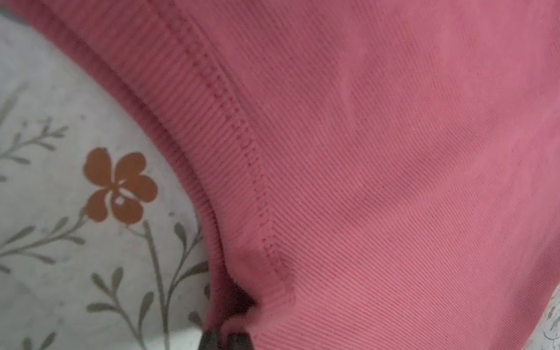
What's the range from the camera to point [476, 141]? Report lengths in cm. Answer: The depth is 15.2 centimetres.
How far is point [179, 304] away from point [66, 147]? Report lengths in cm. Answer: About 5.6 centimetres, straight-line.
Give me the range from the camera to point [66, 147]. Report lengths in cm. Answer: It's about 6.3 centimetres away.
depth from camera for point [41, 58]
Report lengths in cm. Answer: The camera is 5.6 centimetres from point [41, 58].
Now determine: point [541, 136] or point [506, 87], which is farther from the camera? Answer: Point [541, 136], I'd say.
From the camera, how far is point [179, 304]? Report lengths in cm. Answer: That's 9.5 centimetres.
